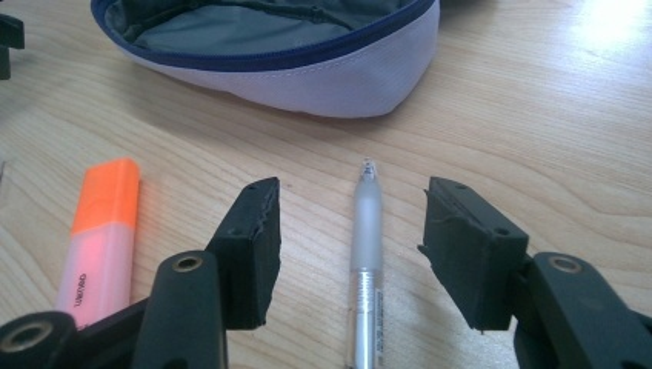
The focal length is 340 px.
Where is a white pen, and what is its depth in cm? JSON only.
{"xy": [365, 297], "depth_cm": 11.0}
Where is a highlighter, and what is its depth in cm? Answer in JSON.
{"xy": [94, 295], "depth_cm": 11.9}
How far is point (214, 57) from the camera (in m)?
0.15
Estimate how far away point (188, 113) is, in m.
0.20
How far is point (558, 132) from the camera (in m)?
0.15
